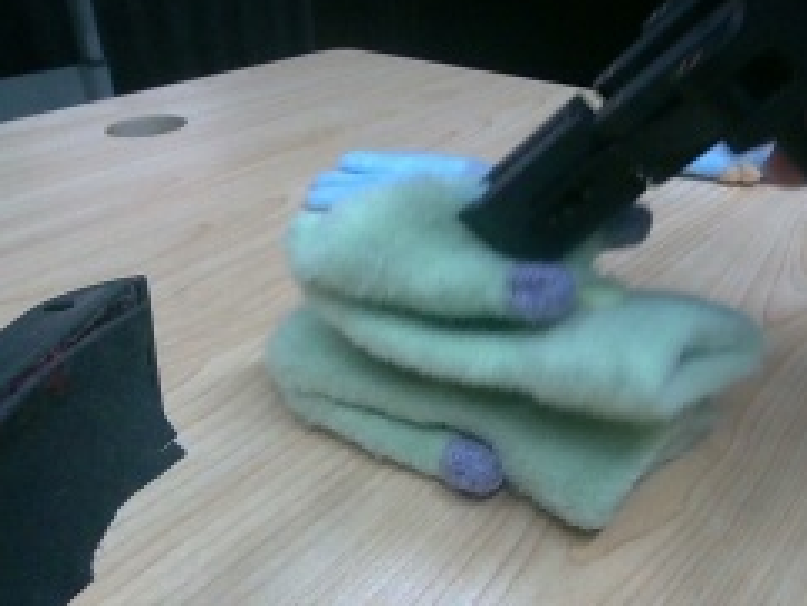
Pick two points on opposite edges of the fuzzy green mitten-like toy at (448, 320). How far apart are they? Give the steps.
Physical size ≈ 10.0 cm
Endpoints: (293, 273), (706, 399)
Apparent size = √((706 − 293)² + (399 − 273)²) = 432 px
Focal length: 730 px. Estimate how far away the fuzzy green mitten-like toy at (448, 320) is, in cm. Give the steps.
Distance = focal length × physical size / apparent size = 730 × 10.0 / 432 = 16.9 cm
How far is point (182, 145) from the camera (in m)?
0.424
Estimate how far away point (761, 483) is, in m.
0.181
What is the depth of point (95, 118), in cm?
47.5
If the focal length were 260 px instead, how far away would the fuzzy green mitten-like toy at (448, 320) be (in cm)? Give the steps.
Distance = focal length × physical size / apparent size = 260 × 10.0 / 432 = 6.0 cm
